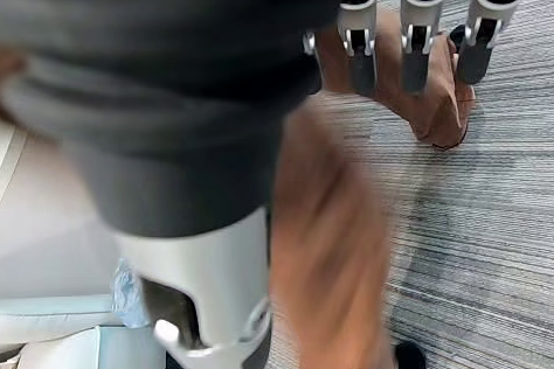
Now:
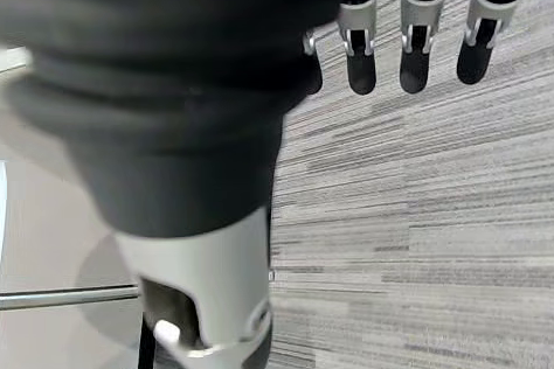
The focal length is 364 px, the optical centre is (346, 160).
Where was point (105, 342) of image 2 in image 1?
hidden
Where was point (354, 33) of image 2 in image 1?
on the gripper
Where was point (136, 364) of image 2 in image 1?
hidden
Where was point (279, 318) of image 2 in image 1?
hidden
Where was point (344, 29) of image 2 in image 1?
on the gripper
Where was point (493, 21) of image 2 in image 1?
on the gripper
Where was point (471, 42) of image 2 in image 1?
on the gripper
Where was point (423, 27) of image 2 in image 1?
on the gripper
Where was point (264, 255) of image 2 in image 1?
on the gripper
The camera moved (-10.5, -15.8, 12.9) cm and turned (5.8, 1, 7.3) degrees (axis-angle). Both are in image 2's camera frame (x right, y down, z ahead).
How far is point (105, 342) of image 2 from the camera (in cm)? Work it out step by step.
Same point in image 1: hidden, so can't triangulate
Depth by eye ≈ 116.0 cm
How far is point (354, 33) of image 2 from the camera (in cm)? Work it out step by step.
Same point in image 1: it moves with the camera, so can't triangulate
Depth by eye ≈ 14.4 cm
